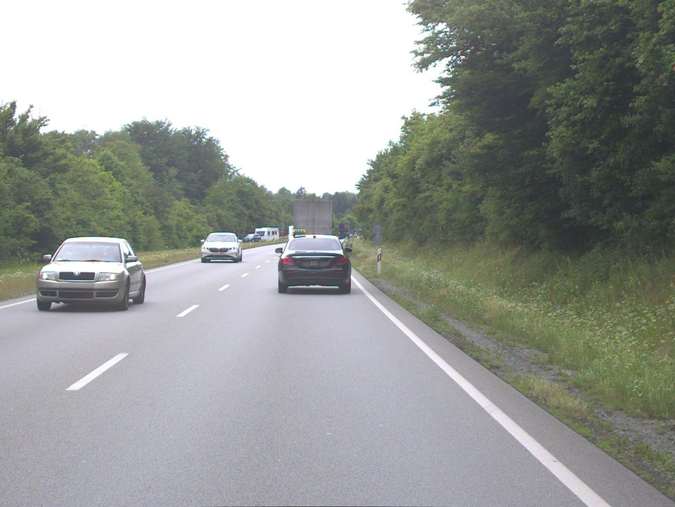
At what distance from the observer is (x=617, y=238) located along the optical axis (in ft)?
114

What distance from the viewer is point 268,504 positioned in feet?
26.6

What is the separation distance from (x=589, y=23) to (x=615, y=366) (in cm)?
1444

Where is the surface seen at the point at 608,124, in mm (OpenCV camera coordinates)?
(5202, -2454, 27859)

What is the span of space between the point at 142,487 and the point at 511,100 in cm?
2932

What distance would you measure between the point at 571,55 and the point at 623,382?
2072 cm

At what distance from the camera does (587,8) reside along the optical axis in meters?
28.2

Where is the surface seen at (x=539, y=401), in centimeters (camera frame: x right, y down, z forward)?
(184, 133, 1321)

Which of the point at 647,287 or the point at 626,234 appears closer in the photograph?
the point at 647,287

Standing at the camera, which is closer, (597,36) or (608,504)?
(608,504)

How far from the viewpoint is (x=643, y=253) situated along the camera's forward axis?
31.2 metres

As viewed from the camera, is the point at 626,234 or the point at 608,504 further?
the point at 626,234

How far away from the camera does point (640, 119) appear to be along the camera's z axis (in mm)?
26719

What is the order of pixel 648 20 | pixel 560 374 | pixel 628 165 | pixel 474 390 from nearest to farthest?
pixel 474 390
pixel 560 374
pixel 648 20
pixel 628 165

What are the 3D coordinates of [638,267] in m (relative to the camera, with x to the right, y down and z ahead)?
(6.32, 0.29, 30.53)

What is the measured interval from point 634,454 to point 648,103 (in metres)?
16.9

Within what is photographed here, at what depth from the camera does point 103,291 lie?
2854cm

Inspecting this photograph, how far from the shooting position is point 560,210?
36332 mm

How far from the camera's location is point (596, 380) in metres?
14.6

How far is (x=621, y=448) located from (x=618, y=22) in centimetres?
1923

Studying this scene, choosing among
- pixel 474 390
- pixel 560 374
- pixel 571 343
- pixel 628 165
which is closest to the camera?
pixel 474 390

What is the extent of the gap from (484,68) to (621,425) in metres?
27.5

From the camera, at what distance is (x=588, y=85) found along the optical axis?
2794 cm
